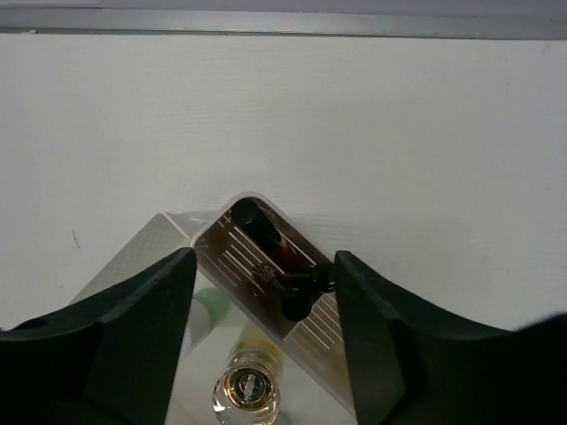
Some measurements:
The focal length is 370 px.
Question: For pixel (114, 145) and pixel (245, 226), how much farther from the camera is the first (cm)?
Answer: roughly 15.1 cm

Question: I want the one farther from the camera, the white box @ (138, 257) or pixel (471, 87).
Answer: pixel (471, 87)

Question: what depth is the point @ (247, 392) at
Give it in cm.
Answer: roughly 19.9 cm

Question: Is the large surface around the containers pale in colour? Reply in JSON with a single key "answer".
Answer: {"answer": "yes"}

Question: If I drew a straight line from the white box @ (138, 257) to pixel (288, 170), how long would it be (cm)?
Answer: roughly 14.5 cm

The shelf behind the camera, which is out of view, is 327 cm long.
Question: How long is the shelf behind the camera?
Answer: 327 cm

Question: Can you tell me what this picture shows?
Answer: Dark gripper fingers reach over a pale surface toward a light-coloured bin with a slotted bottom holding dark objects, with a clear-topped bottle and other containers beside it.

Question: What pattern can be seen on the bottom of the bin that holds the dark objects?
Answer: It has rows of parallel slots or stripes.

